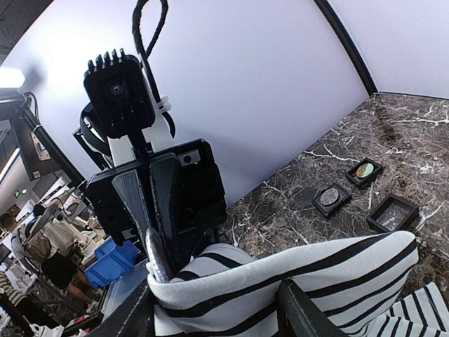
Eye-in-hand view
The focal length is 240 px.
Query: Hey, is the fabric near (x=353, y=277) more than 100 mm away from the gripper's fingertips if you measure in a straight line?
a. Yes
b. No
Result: b. No
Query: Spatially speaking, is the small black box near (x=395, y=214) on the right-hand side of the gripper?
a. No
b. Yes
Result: b. Yes
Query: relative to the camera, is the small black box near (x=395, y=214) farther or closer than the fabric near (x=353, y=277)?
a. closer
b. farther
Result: b. farther
